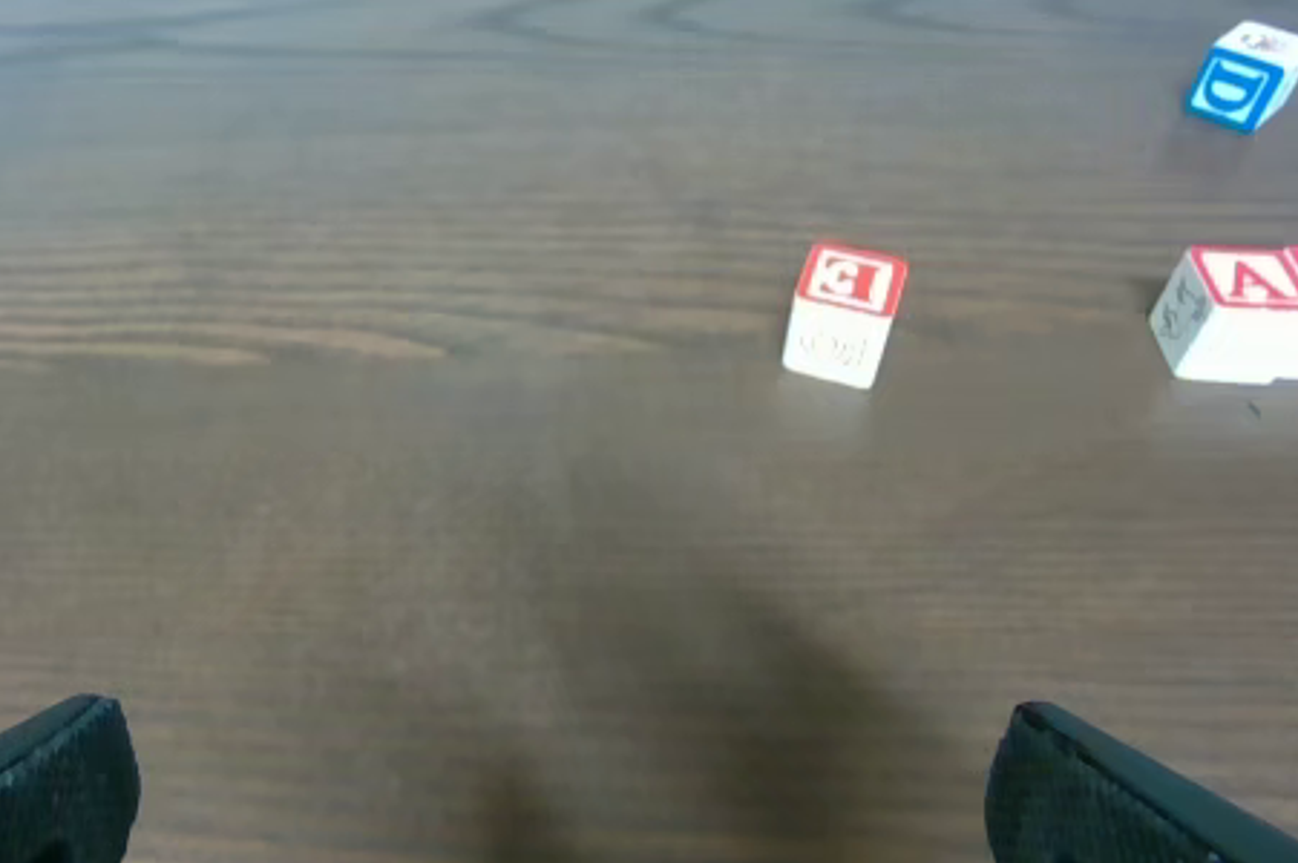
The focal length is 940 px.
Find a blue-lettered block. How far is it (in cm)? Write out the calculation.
Location: (1259, 56)
Edge pixels: (1209, 54), (1289, 94)
Size in pixels = √((1289 - 1209)² + (94 - 54)²) = 89 px
True size ≈ 3.4 cm
Depth = focal length · true size / size in pixels = 940 · 3.4 / 89 = 35.9 cm
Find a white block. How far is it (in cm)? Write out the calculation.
Location: (850, 289)
Edge pixels: (825, 379), (859, 251)
Size in pixels = √((859 - 825)² + (379 - 251)²) = 132 px
True size ≈ 4.1 cm
Depth = focal length · true size / size in pixels = 940 · 4.1 / 132 = 29.2 cm
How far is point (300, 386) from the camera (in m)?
0.31
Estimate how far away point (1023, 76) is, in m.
0.43
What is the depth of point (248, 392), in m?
0.31
